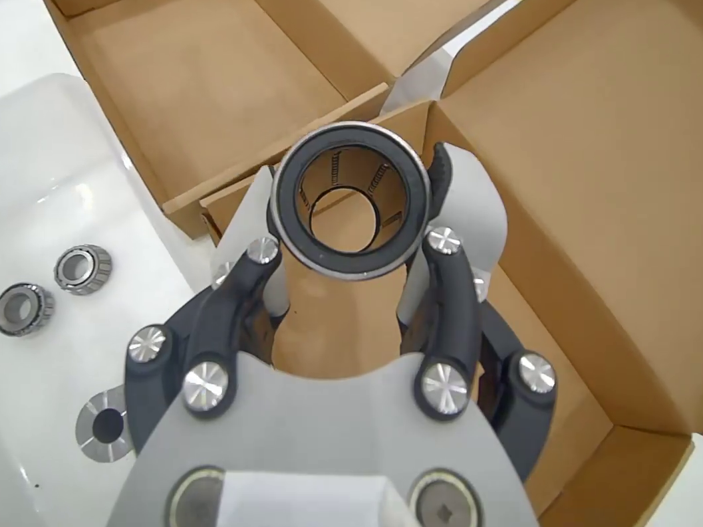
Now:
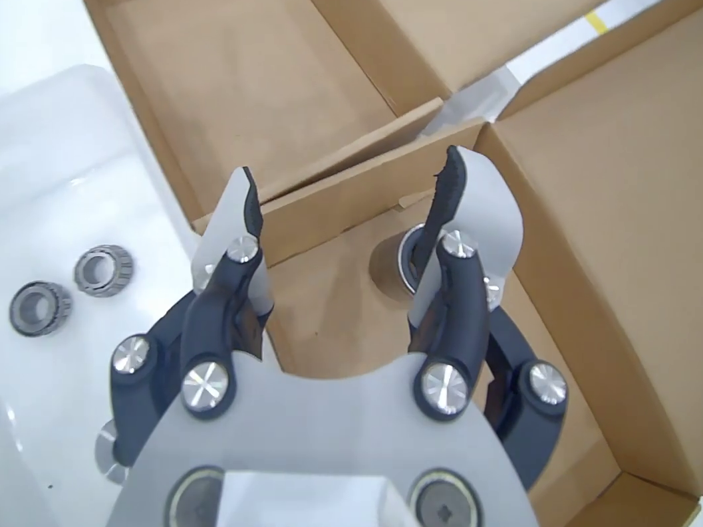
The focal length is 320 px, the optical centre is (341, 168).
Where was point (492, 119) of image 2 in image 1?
[437, 97]
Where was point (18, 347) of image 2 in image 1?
[3, 346]
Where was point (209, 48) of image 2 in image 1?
[176, 63]
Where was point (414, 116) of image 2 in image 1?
[361, 100]
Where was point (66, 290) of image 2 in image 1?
[48, 290]
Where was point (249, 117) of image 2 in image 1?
[216, 120]
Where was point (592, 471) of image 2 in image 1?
[579, 424]
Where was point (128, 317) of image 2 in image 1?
[109, 312]
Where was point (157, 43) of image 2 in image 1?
[128, 62]
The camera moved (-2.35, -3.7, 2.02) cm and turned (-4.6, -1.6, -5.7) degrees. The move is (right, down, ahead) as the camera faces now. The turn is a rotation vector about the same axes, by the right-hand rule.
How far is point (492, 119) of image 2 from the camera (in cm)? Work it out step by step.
In image 1: (437, 97)
Lens distortion: small
Corrected for the turn = (437, 97) rotated by (4.6, 1.6, 5.7) degrees = (457, 79)
Disparity in y = 79 - 119 = -40 px
Pixels from centre = 79 - 168 = -89 px
Depth = (focal length · move down - pixels from centre · move ahead) / disparity = (320 · (-3.7) - (-89) · 2.02) / (-40) = (-1184 - (-179.78)) / (-40) = -1004.22 / (-40) = 25.1 cm
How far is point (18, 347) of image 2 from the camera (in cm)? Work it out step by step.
In image 1: (3, 346)
Lens distortion: too large to triangulate
Depth ≈ 20.9 cm
